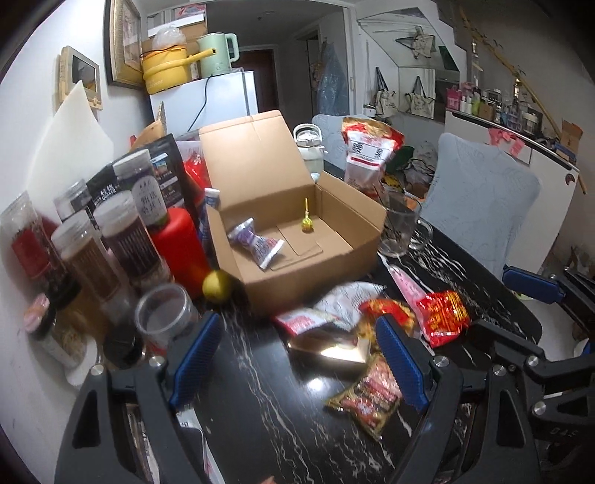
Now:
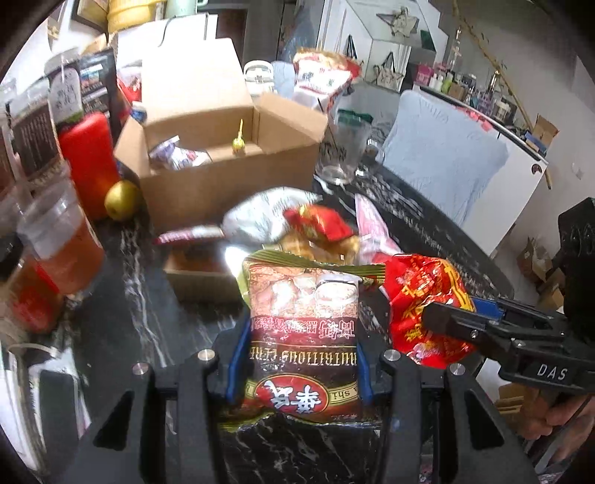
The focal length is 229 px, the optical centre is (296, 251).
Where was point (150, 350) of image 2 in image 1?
[266, 407]
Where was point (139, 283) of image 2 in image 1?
[249, 359]
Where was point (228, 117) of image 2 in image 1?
[292, 194]
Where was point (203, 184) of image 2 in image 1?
[295, 283]
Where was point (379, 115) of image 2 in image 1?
[419, 146]
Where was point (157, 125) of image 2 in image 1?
[231, 209]
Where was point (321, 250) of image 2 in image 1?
hidden
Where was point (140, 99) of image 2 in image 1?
[208, 181]
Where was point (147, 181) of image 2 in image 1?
[251, 285]
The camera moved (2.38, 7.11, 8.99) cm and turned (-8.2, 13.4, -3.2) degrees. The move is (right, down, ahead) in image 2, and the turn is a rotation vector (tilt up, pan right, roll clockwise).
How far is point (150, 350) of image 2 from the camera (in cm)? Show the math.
Match in image 1: (266, 407)
Lens distortion: too large to triangulate
Depth ≈ 15.8 cm
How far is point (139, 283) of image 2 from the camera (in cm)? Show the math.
Match in image 1: (249, 359)
Lens distortion: too large to triangulate
Depth ≈ 20.1 cm
